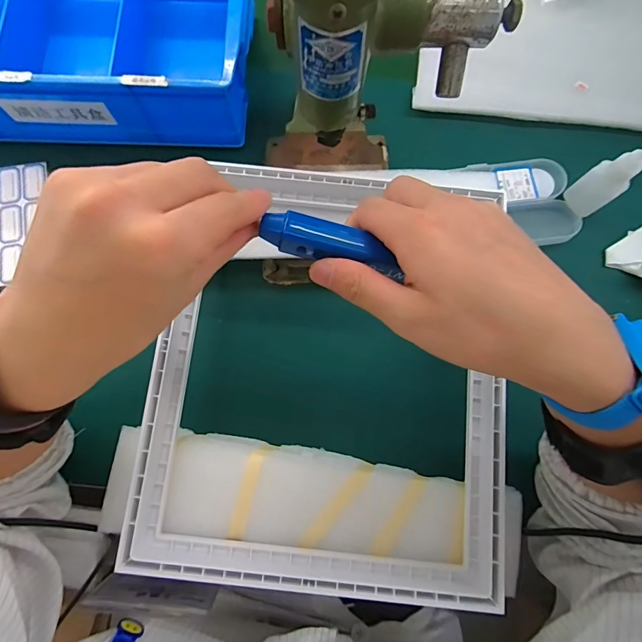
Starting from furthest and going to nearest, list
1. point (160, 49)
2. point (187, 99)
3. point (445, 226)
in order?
point (160, 49) > point (187, 99) > point (445, 226)

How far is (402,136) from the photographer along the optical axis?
1.386 ft

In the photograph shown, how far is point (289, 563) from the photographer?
0.975 ft

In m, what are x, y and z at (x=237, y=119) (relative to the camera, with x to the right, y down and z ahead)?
(-0.080, -0.193, 0.382)

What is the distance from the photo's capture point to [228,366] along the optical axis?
380 mm

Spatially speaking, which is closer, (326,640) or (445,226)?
(445,226)

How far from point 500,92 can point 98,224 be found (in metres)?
0.440

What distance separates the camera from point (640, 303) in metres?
0.390

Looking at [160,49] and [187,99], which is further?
[160,49]

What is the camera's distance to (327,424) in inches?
14.96

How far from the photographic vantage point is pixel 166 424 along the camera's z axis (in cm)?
31.9

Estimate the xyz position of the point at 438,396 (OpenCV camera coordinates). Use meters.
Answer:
(0.102, 0.066, 0.347)

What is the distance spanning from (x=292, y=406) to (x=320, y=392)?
30 millimetres

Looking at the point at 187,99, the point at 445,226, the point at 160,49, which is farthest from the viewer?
the point at 160,49

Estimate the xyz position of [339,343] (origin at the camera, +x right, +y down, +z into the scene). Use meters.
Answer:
(0.018, 0.022, 0.385)

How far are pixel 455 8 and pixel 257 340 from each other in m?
0.287

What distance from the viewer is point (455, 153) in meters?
0.416

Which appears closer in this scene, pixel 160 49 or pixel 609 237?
pixel 609 237

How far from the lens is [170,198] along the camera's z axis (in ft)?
0.530

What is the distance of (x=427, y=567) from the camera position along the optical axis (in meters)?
0.301

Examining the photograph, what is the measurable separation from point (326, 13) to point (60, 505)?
379 mm

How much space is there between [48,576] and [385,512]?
0.247 metres

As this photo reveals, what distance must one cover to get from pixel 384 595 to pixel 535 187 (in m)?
0.394
